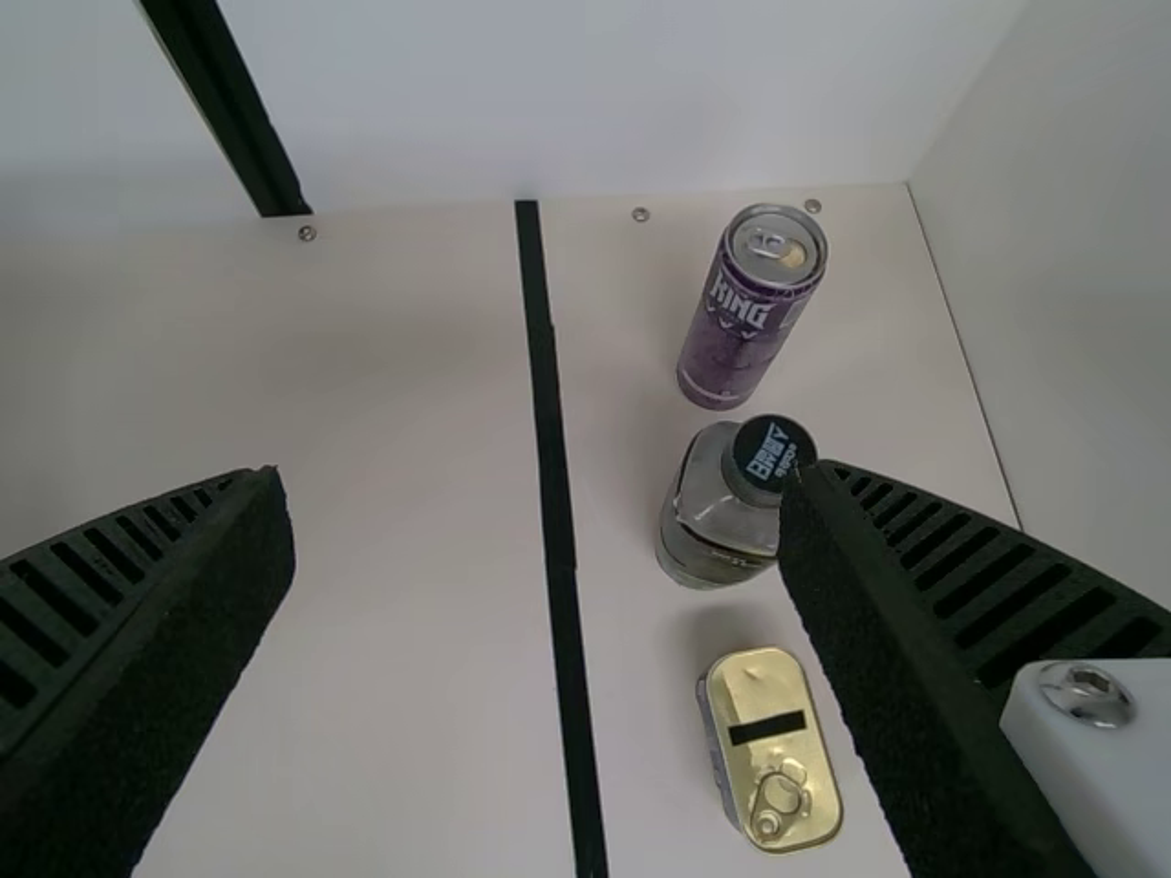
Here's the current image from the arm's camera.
Which side of the bottle at (721,520), right or left in the camera view, faces away from the black strip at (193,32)?
right
Imagine showing someone this image flipped left-to-right; which object would they see farther right, the bottle at (721,520) or the black strip?
the black strip
